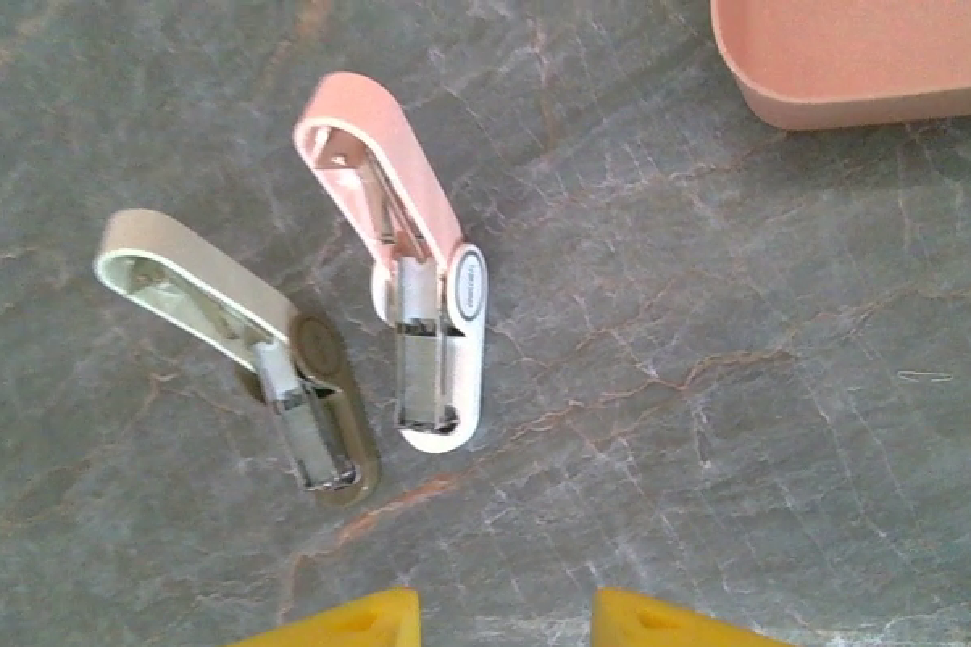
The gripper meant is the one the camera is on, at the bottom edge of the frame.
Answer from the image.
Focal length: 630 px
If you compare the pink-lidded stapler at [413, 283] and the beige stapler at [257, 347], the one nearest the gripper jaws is the pink-lidded stapler.
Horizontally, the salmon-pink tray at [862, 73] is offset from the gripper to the right.
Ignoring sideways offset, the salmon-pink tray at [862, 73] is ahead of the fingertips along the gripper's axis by eleven centimetres.
